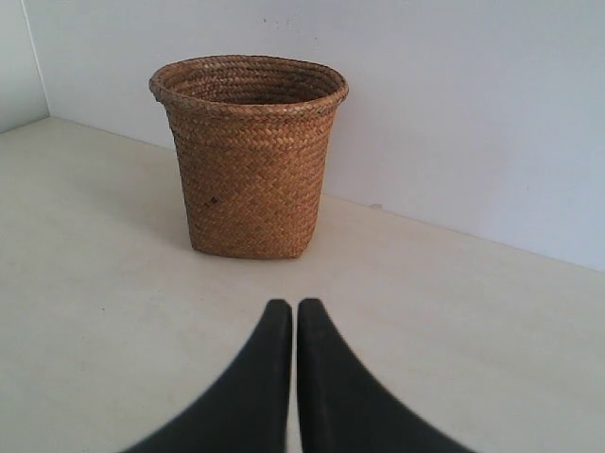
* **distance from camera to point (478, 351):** 54cm
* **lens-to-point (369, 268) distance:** 66cm
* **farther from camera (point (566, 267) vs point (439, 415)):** Point (566, 267)
